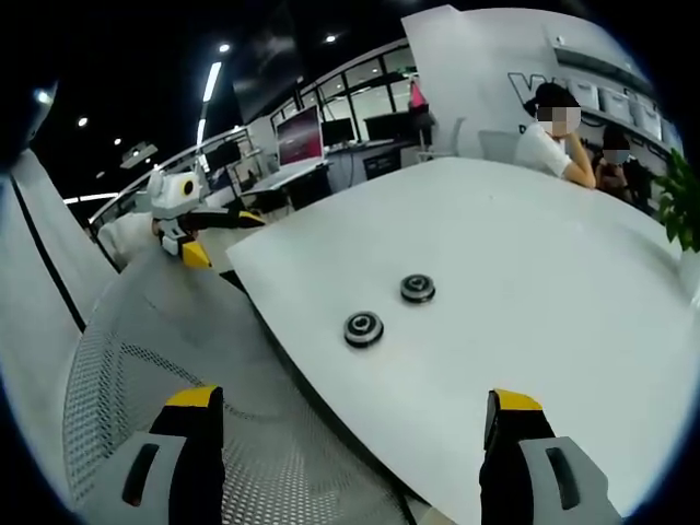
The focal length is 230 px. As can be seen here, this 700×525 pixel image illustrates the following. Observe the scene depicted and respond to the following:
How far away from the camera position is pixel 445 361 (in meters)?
0.203

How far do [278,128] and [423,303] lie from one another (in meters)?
1.046

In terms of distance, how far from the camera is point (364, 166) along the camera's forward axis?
2.106m

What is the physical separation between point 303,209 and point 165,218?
48.7 cm

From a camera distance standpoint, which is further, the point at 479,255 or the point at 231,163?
the point at 231,163

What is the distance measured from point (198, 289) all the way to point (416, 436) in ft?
1.134

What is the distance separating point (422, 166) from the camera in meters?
0.913

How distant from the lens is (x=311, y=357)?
0.245 m

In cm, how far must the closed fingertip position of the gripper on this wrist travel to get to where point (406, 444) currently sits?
8.6

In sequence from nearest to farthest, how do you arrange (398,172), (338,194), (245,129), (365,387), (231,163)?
(365,387) → (338,194) → (398,172) → (231,163) → (245,129)

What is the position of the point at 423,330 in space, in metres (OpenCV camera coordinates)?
(0.077, 0.058, 0.240)

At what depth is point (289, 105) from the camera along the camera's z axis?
13.312 feet

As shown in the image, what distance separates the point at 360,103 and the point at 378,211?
3.949 m

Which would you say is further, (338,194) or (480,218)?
(338,194)

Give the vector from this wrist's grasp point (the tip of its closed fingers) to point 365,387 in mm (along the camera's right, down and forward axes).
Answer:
(8, 42, 76)

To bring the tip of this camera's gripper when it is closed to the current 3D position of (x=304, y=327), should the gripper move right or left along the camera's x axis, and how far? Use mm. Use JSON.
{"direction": "left", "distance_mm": 66}

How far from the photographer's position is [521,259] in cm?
29.0

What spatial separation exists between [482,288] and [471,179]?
0.565 m

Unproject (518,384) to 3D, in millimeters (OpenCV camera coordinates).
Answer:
(154, 99, 157)

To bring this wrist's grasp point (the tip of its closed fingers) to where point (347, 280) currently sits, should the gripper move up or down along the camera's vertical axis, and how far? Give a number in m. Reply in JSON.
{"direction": "up", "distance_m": 0.058}

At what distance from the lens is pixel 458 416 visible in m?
0.155

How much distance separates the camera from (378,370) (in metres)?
0.214

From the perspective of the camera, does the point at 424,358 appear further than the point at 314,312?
No

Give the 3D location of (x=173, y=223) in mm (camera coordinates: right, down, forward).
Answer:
(-253, -76, 247)

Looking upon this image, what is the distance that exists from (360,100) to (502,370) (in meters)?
4.390

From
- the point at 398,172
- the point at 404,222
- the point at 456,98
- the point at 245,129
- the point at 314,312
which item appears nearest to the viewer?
the point at 314,312

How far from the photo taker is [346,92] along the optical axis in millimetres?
3244
